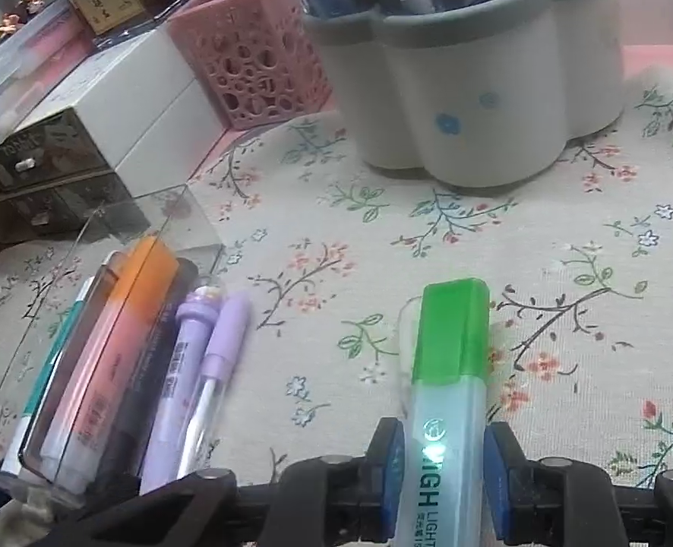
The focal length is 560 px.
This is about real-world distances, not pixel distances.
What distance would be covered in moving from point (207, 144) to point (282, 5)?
0.370 feet

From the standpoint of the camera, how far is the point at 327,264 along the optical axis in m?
0.264

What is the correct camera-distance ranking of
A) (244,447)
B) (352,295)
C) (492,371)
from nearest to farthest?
(492,371), (244,447), (352,295)

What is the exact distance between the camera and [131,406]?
22.2cm

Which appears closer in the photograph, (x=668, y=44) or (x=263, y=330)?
(x=263, y=330)

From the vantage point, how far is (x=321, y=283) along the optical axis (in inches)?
10.11

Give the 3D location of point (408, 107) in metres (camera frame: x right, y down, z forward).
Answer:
(0.030, -0.074, 0.243)

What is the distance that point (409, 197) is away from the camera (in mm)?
275

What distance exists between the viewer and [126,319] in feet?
0.752

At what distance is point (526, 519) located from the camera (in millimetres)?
87

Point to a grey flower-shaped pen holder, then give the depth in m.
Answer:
[474, 102], 0.218 m

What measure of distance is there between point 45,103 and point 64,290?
0.121 meters

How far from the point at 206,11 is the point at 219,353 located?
0.218 m

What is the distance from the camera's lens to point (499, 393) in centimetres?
18.2

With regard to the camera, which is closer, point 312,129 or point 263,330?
point 263,330

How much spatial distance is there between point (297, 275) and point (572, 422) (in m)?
0.146

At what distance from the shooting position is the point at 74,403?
20.1cm

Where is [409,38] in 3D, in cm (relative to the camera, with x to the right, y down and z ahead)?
(2.6, -9.2, 20.6)

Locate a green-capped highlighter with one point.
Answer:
(451,376)
